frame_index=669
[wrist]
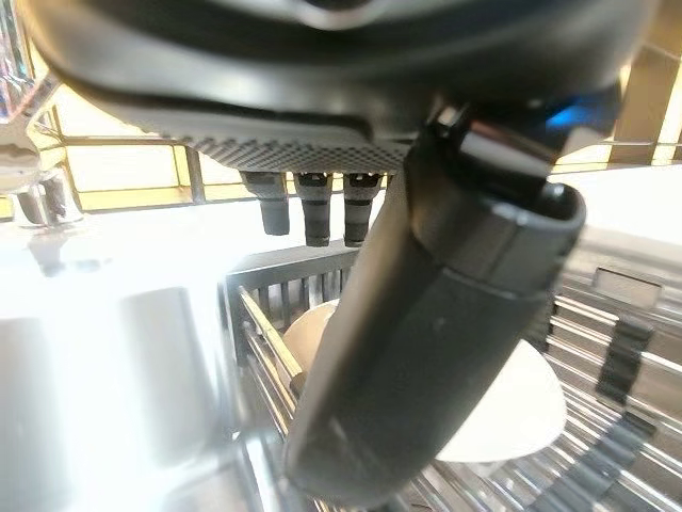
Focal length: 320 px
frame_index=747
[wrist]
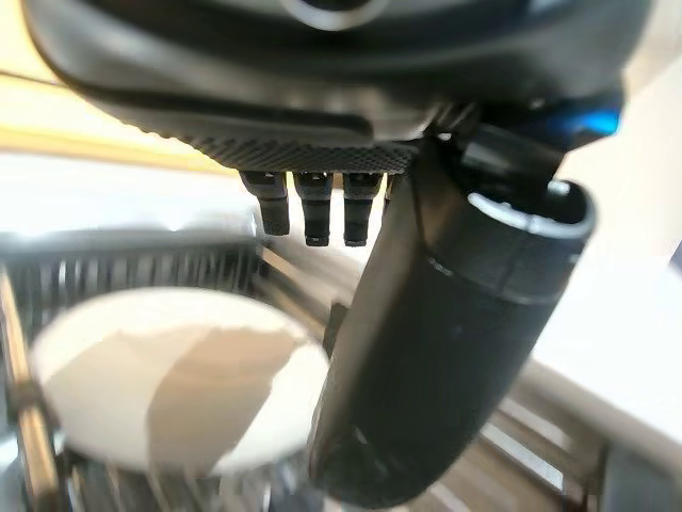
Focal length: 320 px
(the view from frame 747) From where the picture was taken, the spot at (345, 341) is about 7.4 centimetres away.
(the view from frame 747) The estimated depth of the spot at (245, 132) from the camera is 5.7 centimetres.
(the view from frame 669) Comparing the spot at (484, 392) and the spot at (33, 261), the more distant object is the spot at (33, 261).
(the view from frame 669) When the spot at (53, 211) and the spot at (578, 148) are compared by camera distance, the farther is the spot at (53, 211).
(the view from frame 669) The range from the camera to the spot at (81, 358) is 27.1 centimetres.
